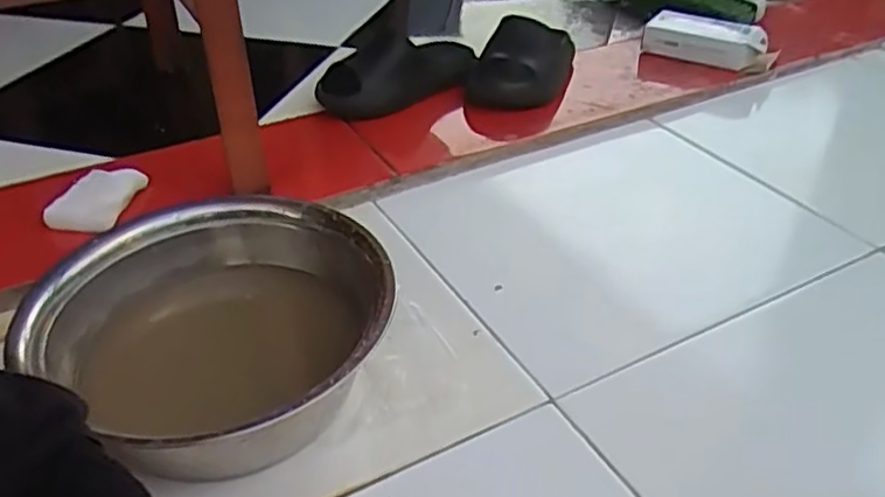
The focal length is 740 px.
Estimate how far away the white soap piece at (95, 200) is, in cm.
77.7
